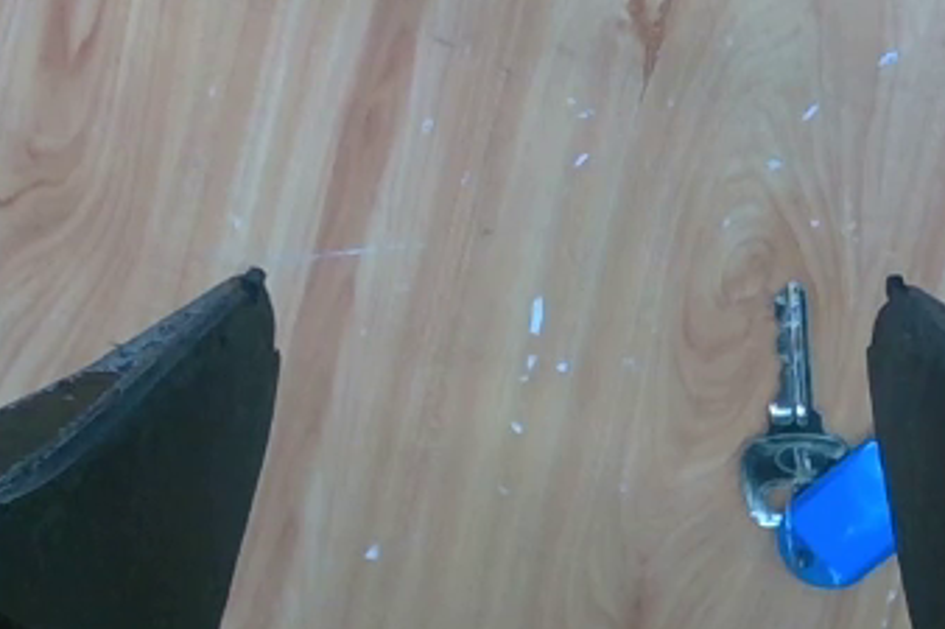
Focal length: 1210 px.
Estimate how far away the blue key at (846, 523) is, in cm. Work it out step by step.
Physical size ~ 2.1 cm
Opposite edges: (813, 481), (877, 563)
Apparent size = sqrt((877 - 813)**2 + (563 - 481)**2) = 104 px
Distance from the camera = focal length * physical size / apparent size = 1210 * 2.1 / 104 = 24.4 cm
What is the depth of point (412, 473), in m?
0.291
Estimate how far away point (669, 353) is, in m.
0.278
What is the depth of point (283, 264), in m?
0.305
